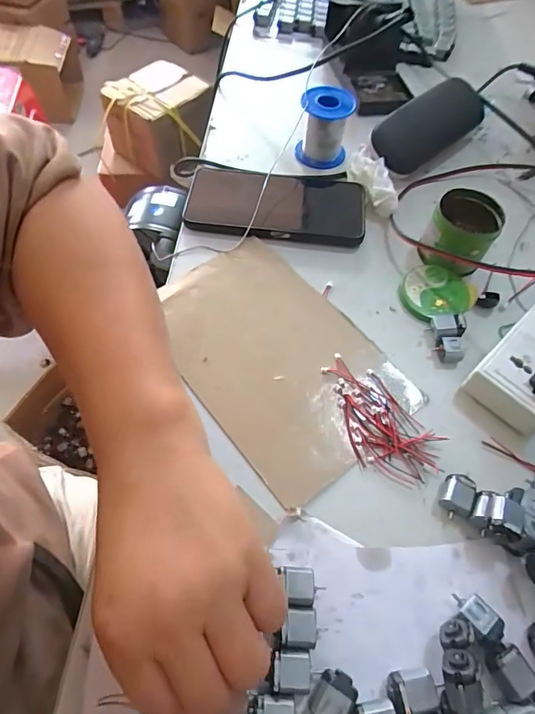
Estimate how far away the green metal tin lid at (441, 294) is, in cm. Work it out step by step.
Edge pixels: (397, 293), (476, 293)
Real size ≈ 6.7 cm
Size in pixels = 476 - 397 = 79 px
Focal length ≈ 440 px
Depth = focal length · real size / size in pixels = 440 · 6.7 / 79 = 37.3 cm
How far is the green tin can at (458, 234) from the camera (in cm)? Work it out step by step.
Edge pixels: (482, 192), (445, 268)
Real size ≈ 7.4 cm
Size in pixels = √((482 - 445)² + (268 - 192)²) = 85 px
Depth = focal length · real size / size in pixels = 440 · 7.4 / 85 = 38.3 cm
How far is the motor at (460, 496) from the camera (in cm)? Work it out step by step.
Edge pixels: (458, 474), (458, 516)
Real size ≈ 2.7 cm
Size in pixels = 516 - 474 = 42 px
Depth = focal length · real size / size in pixels = 440 · 2.7 / 42 = 28.3 cm
